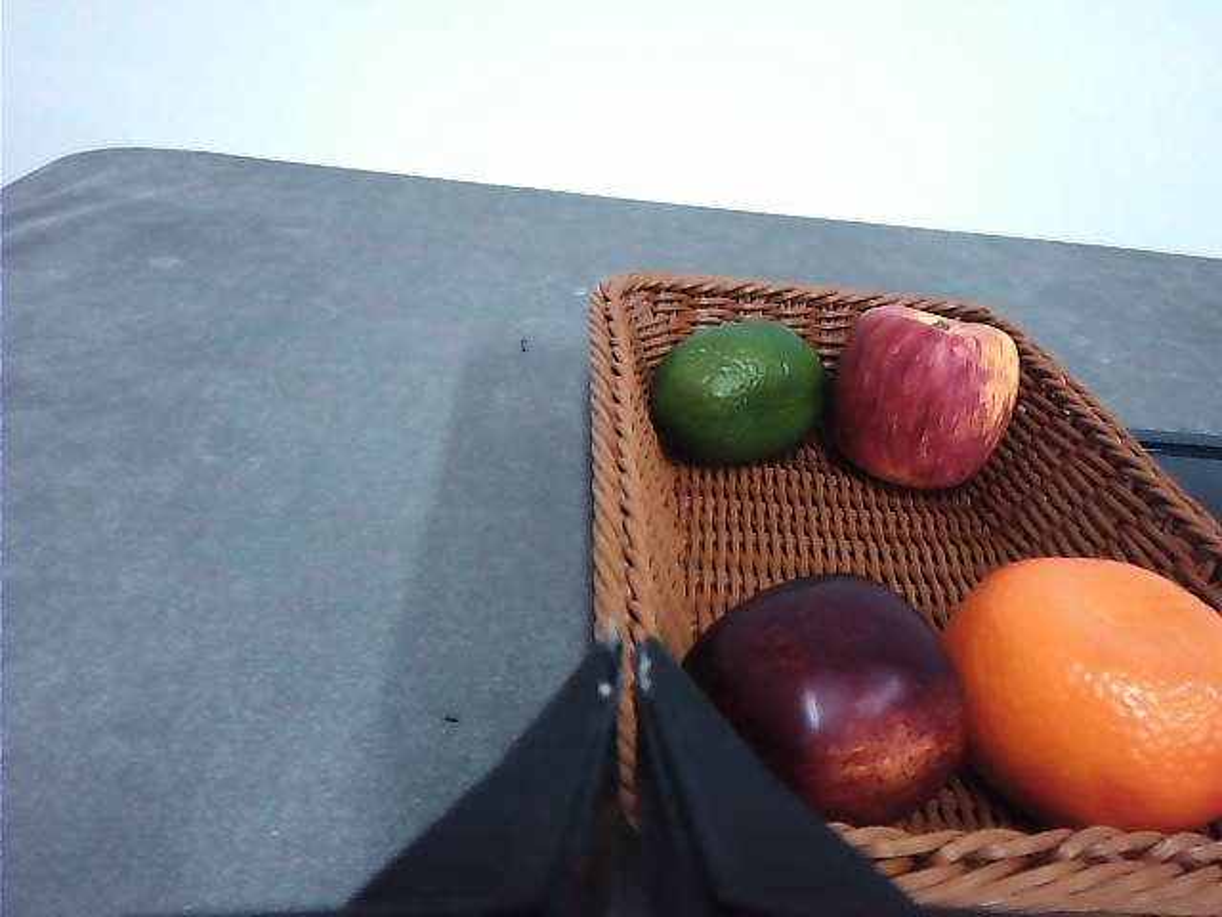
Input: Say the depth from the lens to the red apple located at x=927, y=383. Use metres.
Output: 0.328 metres
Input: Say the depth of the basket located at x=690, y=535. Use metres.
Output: 0.324 metres
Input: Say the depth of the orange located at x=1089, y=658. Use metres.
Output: 0.210 metres
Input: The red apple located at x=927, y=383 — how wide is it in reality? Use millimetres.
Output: 67 millimetres
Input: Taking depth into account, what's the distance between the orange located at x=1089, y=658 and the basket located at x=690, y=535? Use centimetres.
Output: 14.6 centimetres
